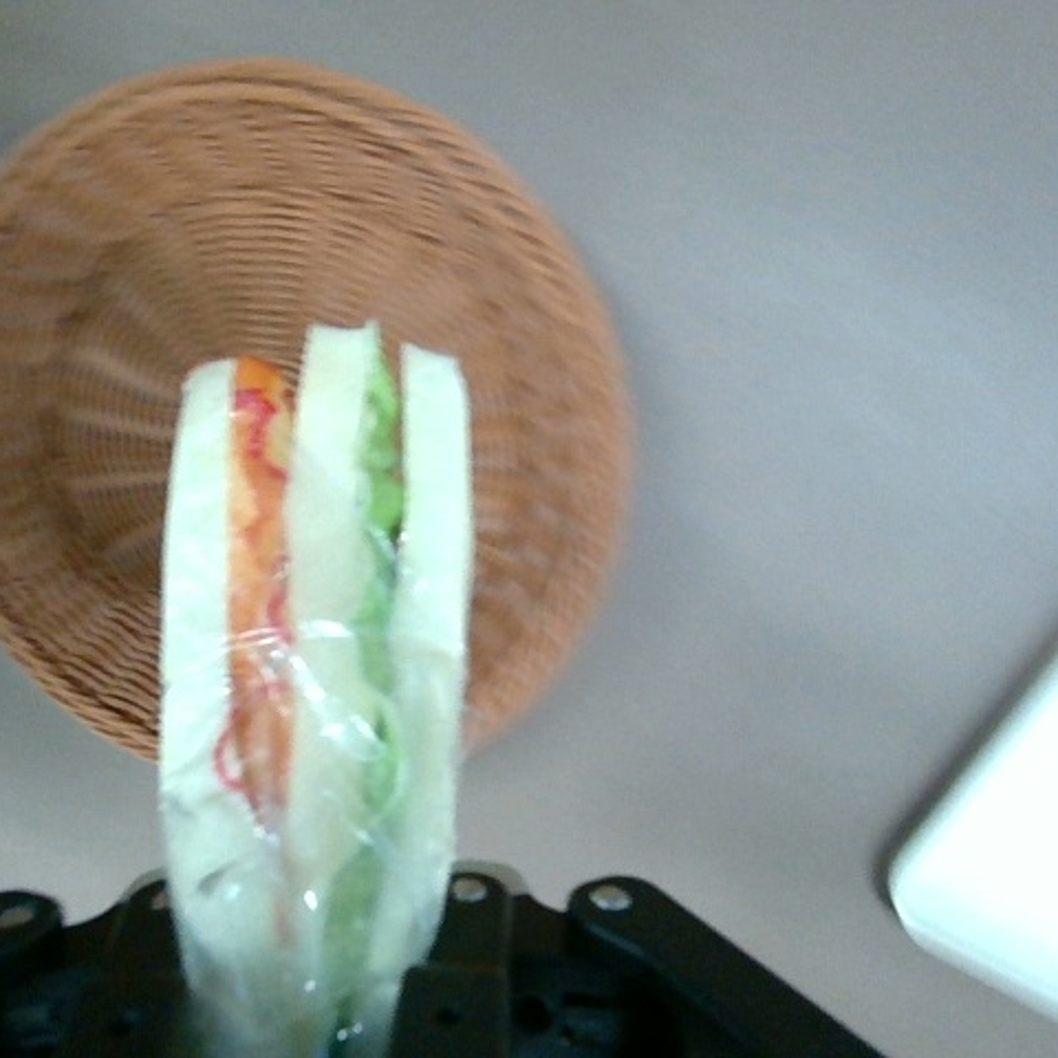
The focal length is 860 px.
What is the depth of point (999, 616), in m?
0.38
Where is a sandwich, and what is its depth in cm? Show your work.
Pixel: (320, 662)
Edge pixels: (164, 689), (462, 693)
Size in the image = sqrt((462 - 164)**2 + (693 - 689)**2) = 298 px
True size ~ 3.6 cm
Distance from the camera = focal length * true size / size in the image = 860 * 3.6 / 298 = 10.4 cm
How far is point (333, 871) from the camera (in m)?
0.10
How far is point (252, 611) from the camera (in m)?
0.10
